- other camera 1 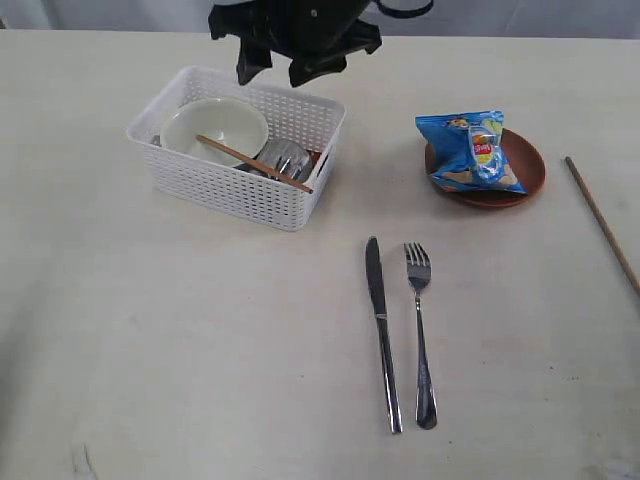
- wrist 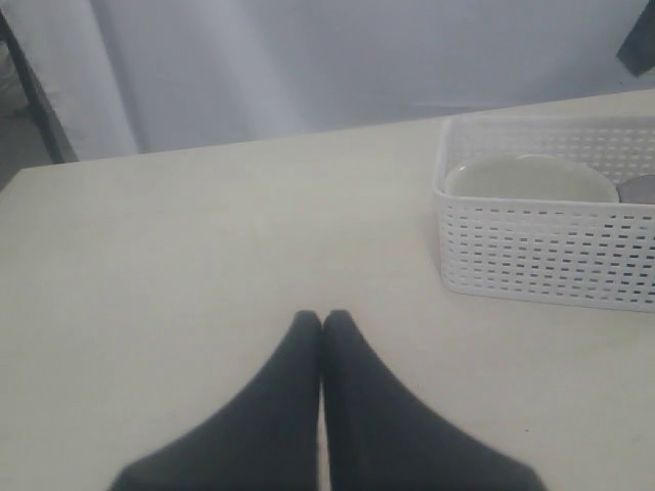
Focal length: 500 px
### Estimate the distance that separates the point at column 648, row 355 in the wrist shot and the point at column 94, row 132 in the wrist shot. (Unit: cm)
85.2 cm

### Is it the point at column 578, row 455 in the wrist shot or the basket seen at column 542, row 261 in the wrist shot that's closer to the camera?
the point at column 578, row 455 in the wrist shot

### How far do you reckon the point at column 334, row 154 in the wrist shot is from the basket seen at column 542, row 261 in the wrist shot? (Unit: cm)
33.5 cm

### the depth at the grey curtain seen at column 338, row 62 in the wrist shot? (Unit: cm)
93.3 cm

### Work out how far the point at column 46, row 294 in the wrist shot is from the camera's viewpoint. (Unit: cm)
45.4 cm

